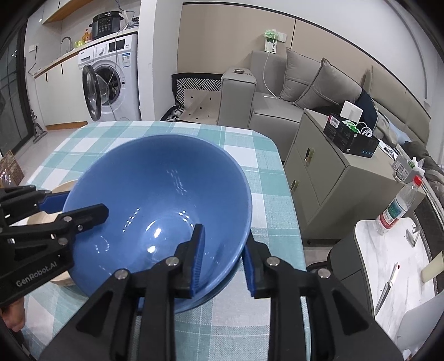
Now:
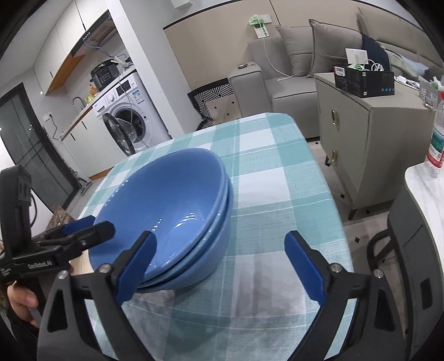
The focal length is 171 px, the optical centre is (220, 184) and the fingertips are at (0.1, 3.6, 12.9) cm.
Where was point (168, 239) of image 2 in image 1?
[147, 234]
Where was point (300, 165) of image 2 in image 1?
[279, 197]
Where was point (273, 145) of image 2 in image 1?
[256, 168]
